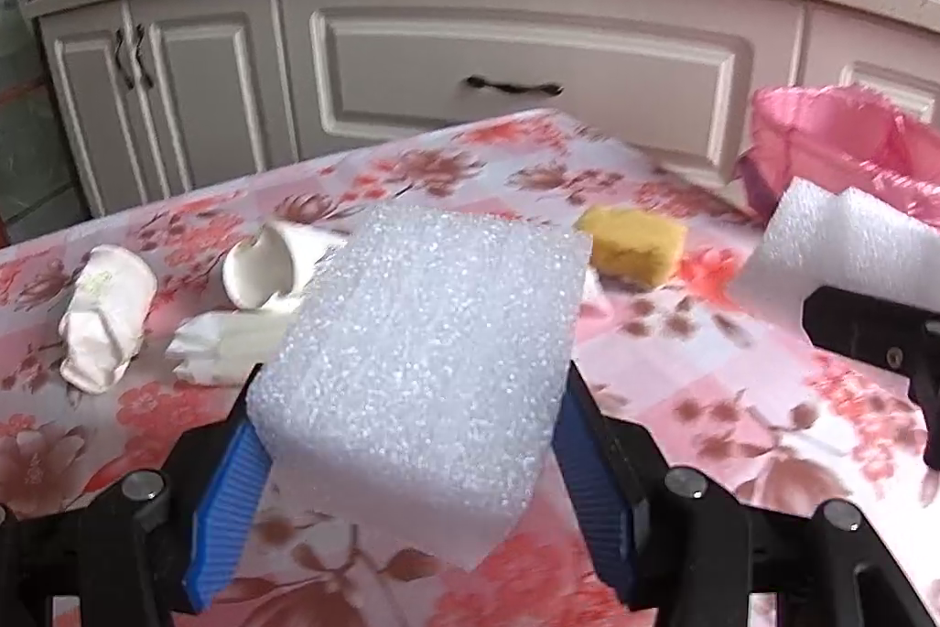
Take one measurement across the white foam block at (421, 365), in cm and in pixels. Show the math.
Real size ≈ 5.3 cm
Endpoints: (293, 322), (557, 412)
Size in the image = √((557 - 293)² + (412 - 322)²) = 279 px
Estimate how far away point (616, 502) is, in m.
0.072
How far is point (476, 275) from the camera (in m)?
0.118
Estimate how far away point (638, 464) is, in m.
0.079
